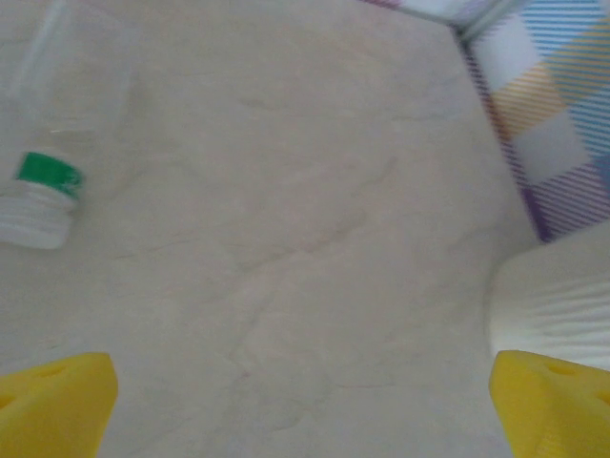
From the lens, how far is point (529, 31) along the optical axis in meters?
0.59

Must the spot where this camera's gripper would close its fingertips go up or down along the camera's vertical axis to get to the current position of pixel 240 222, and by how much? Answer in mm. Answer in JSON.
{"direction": "up", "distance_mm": 41}

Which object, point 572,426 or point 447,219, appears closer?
point 572,426

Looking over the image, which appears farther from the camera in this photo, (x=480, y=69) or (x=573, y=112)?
(x=480, y=69)

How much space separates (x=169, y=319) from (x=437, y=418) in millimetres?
265

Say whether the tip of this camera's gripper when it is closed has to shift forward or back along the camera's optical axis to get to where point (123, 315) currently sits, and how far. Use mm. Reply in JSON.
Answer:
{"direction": "forward", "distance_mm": 159}

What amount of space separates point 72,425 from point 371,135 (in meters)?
0.41

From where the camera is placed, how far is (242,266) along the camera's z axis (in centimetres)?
30.5

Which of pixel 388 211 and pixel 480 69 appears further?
pixel 480 69

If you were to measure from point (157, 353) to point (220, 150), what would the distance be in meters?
0.17

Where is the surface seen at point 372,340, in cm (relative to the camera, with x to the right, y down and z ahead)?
(6.7, 10.1, 34.3)

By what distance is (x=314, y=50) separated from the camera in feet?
1.43

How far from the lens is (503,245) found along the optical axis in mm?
493

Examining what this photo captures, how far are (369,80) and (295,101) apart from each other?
0.419 ft

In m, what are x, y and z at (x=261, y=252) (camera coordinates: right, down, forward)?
(-0.032, 0.019, 0.318)

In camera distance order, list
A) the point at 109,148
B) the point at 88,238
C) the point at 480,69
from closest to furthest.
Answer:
the point at 88,238 → the point at 109,148 → the point at 480,69

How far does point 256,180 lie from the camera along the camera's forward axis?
0.34 metres

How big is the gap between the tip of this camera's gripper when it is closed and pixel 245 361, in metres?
0.20

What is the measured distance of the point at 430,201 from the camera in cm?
44.7

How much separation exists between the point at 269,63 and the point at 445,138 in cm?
26.2

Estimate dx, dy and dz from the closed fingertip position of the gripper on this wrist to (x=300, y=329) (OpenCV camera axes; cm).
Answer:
(0.0, 4.8, 21.9)

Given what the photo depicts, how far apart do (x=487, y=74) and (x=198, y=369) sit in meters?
0.67

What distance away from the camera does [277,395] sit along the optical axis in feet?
0.94

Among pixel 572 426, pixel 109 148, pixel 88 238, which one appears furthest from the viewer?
pixel 109 148

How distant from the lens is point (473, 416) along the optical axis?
1.221 feet

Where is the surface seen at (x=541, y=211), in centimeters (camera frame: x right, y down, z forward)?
(39.2, -3.1, 60.0)

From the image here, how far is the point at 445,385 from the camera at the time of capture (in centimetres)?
36.8
